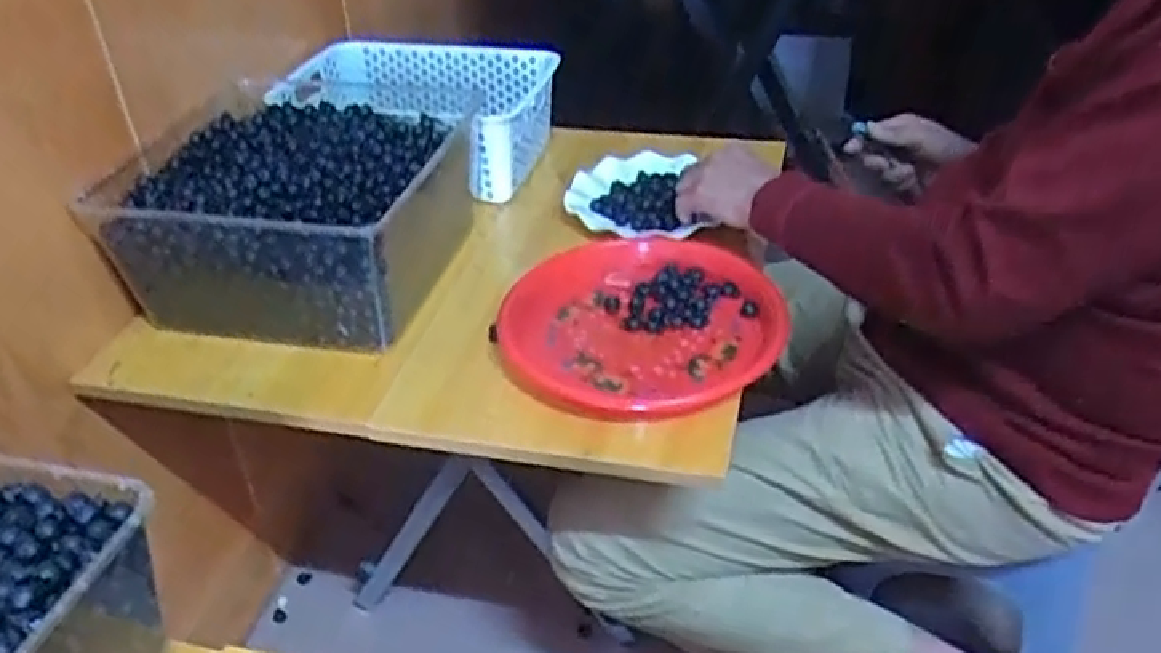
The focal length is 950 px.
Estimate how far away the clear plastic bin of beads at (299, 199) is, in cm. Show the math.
Edge pixels: (71, 206), (470, 227)
Actual size: about 40.2 cm
Size in pixels = sqrt((470 - 71)^2 + (227 - 206)^2) = 400 px
Depth = focal length * actual size / size in pixels = 950 * 40.2 / 400 = 95.5 cm
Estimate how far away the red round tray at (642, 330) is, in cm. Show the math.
Edge pixels: (492, 324), (791, 324)
Actual size: about 27.4 cm
Size in pixels = 791 - 492 = 299 px
Depth = focal length * actual size / size in pixels = 950 * 27.4 / 299 = 87.1 cm
